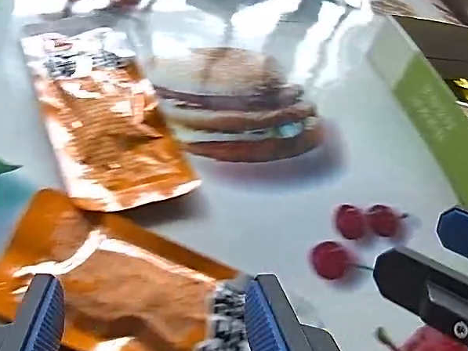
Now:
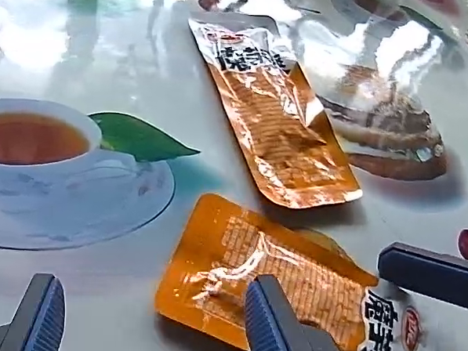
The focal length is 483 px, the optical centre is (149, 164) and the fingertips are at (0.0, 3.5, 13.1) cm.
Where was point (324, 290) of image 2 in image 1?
[159, 284]
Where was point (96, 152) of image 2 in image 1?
out of view
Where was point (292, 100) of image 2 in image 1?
[122, 97]
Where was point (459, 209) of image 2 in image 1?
[338, 183]
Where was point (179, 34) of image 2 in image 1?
[12, 50]
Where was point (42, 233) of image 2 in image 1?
out of view
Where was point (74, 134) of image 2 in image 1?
out of view
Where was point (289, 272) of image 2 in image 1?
[117, 267]
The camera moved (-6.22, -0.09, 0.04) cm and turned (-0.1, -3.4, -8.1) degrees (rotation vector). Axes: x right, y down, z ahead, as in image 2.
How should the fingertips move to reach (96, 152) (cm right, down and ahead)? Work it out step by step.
In image 1: out of view, so can't triangulate
Depth ≈ 18.7 cm
Right of the camera = (x - centre x) * depth / focal length = (96 - 149) * 18.7 / 483 = -2.1 cm
Down from the camera = (y - centre y) * depth / focal length = (152 - 164) * 18.7 / 483 = -0.5 cm
From the fingertips = (right, down, depth) - fingertips = (-2.1, -0.5, 18.7) - (0.0, 3.5, 13.1) = (-2.1, -4.0, 5.6) cm
Would the fingertips close on that exact spot? no
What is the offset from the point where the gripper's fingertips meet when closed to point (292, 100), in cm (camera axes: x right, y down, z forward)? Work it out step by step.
In image 1: (122, 97)
Lens distortion: small
Corrected for the turn = (122, 97) rotated by (0.1, 3.4, 8.1) degrees = (160, 95)
Disparity in x = 160 - 292 = -132 px
Pixels from centre = 160 - 149 = 11 px
Depth = (focal length * move right - pixels from centre * move ahead) / disparity = (483 * (-6.22) - 11 * 0.04) / (-132) = (-3004.26 - 0.44) / (-132) = -3004.7 / (-132) = 22.8 cm
Right of the camera ≈ 7.0 cm
Down from the camera ≈ -3.2 cm
From the fingertips = (right, down, depth) - fingertips = (7.0, -3.2, 22.8) - (0.0, 3.5, 13.1) = (7.0, -6.7, 9.7) cm
Would the fingertips close on that exact spot? no
